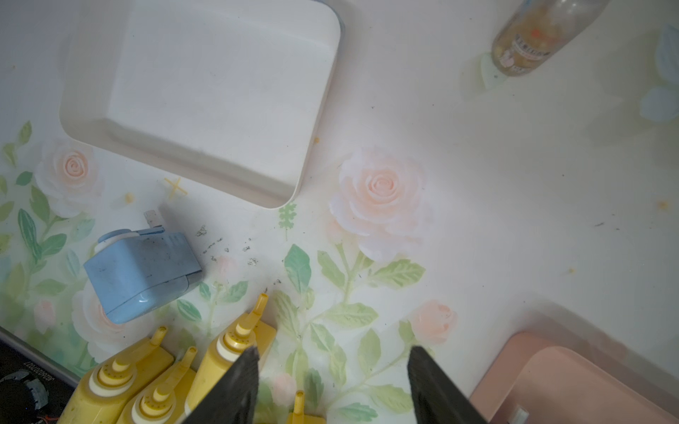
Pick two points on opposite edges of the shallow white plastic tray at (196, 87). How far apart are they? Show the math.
Physical span: about 30.2 cm
Edges: (72, 42), (320, 112)
Span in the image = sqrt((320 - 72)^2 + (112 - 42)^2) = 258 px
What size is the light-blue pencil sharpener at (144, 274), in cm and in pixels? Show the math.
Physical span: about 7.9 cm
Edges: (121, 229), (161, 306)
Span in the image = sqrt((161 - 121)^2 + (306 - 229)^2) = 87 px
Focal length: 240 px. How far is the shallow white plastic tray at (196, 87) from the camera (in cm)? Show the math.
Distance = focal length * physical span / span in the image = 240 * 30.2 / 258 = 28.1 cm
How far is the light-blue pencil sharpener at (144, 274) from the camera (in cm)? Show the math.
Distance = focal length * physical span / span in the image = 240 * 7.9 / 87 = 21.8 cm
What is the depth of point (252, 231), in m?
0.278
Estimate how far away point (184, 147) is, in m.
0.279
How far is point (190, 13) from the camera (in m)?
0.269
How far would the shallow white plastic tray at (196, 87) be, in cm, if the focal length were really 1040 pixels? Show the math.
Distance = focal length * physical span / span in the image = 1040 * 30.2 / 258 = 121.7 cm
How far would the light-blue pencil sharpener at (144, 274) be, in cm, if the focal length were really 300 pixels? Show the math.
Distance = focal length * physical span / span in the image = 300 * 7.9 / 87 = 27.2 cm
